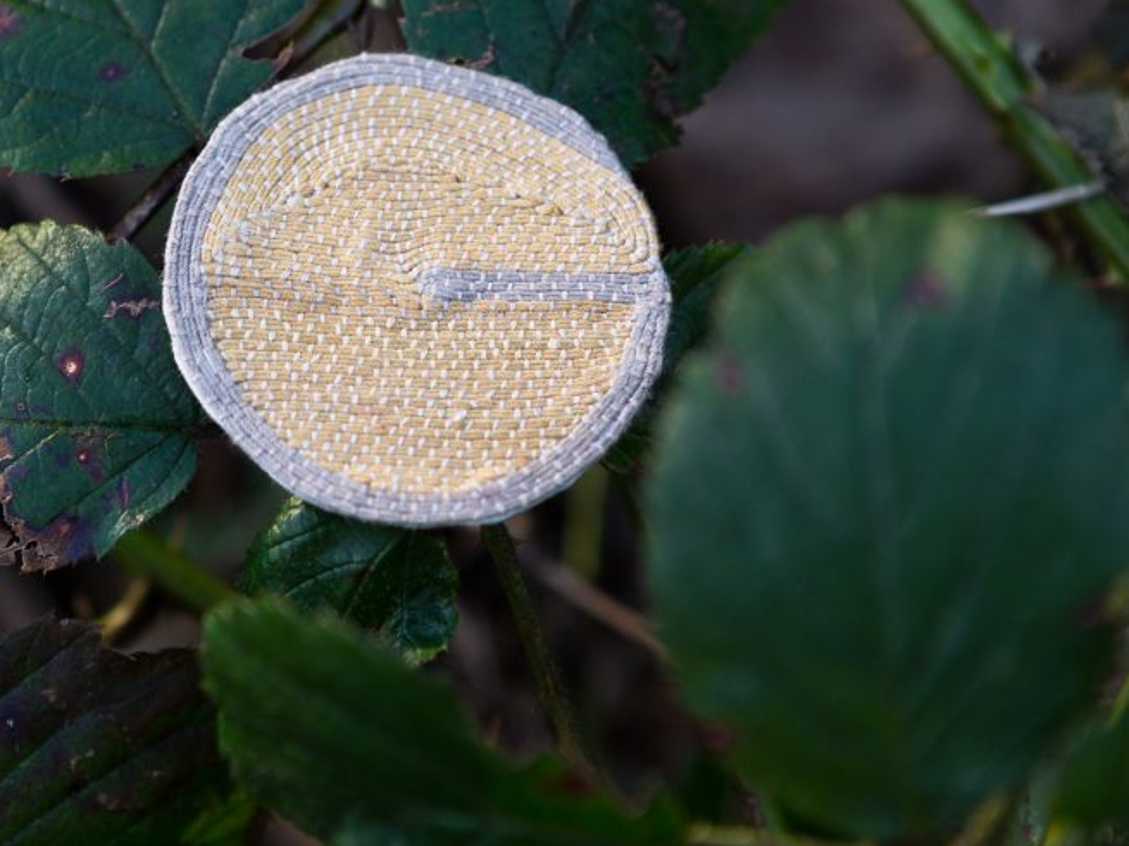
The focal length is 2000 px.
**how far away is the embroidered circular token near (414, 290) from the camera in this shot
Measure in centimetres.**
21.2 centimetres.

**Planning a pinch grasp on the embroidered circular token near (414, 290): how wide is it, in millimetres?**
53 millimetres.

